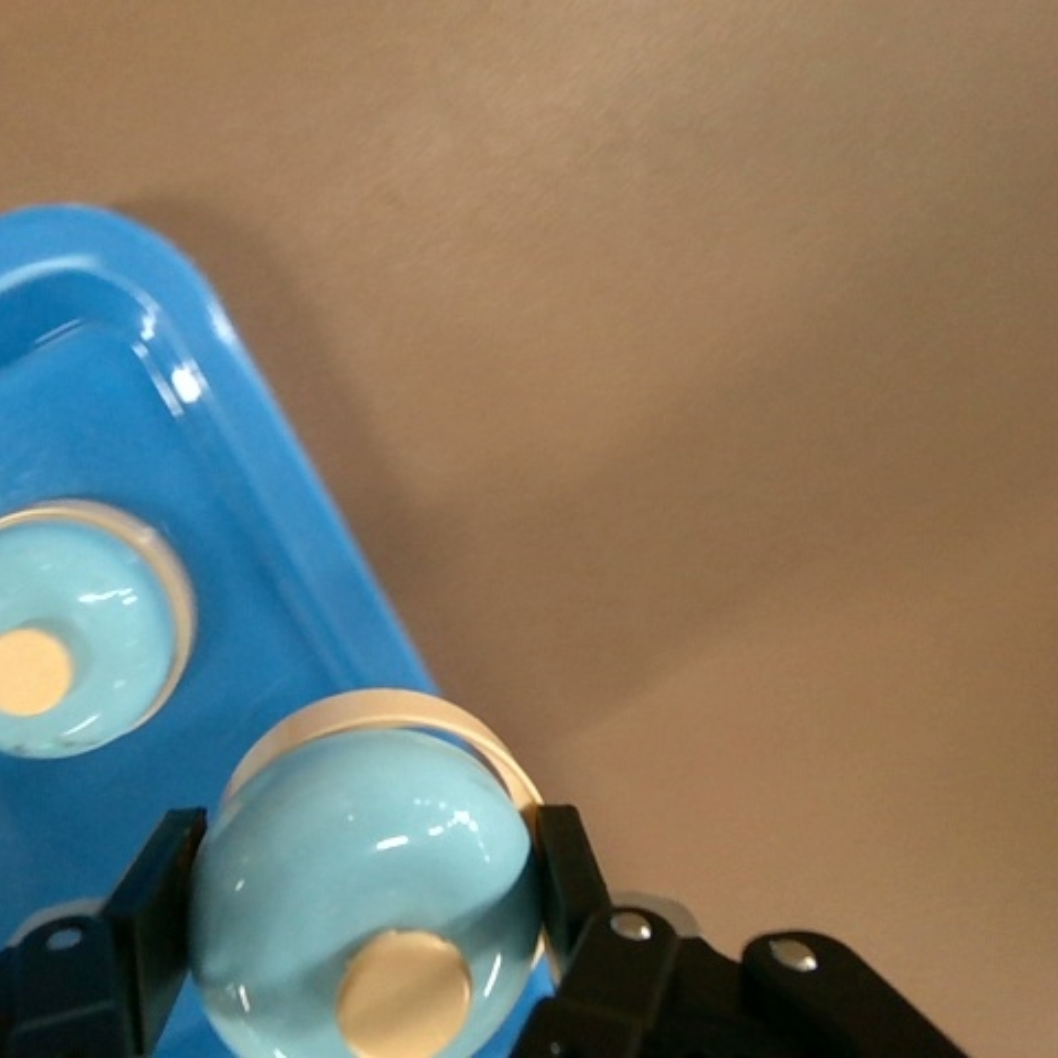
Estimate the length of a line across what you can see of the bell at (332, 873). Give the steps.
Real size ~ 5.4 cm
Edges: (195, 873), (536, 873)
Apparent size = 536 - 195 = 341 px
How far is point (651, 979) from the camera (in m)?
0.10
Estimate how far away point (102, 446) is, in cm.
22.3
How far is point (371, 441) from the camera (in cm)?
23.3
